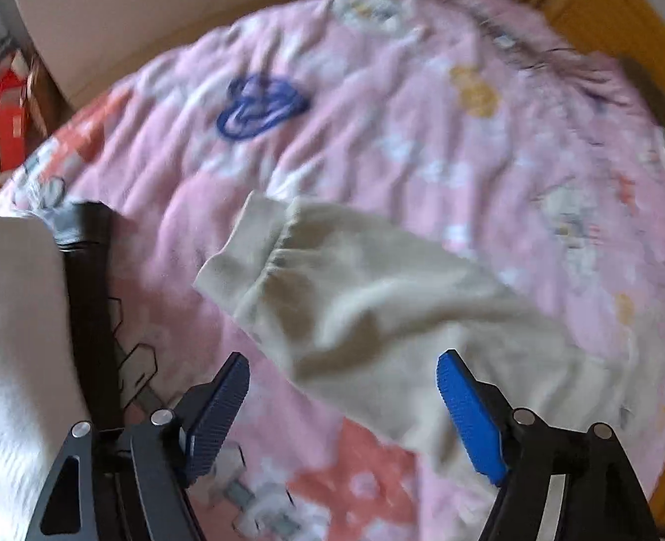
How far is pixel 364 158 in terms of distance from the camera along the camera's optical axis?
0.34 meters

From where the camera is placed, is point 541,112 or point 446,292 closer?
point 446,292

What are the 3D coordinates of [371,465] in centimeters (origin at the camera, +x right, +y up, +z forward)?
(3.9, -20.0, 26.3)

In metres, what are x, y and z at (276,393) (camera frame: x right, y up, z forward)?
(-0.053, -0.115, 0.265)

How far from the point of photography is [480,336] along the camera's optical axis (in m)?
0.32

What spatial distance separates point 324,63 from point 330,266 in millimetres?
308

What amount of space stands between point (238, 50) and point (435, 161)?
33.4cm

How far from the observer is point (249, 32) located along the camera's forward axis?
1.195ft

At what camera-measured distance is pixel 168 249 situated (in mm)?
280

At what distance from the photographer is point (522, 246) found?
1.197ft

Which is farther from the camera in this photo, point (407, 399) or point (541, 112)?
point (541, 112)

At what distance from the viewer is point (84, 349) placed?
19.9cm

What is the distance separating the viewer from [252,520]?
228 millimetres

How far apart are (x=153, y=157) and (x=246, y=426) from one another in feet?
1.03

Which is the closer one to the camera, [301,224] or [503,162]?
[301,224]

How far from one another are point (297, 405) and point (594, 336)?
504 mm

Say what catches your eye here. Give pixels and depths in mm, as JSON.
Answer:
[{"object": "cuff", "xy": [238, 260], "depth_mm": 280}]

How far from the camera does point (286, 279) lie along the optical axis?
0.28 metres
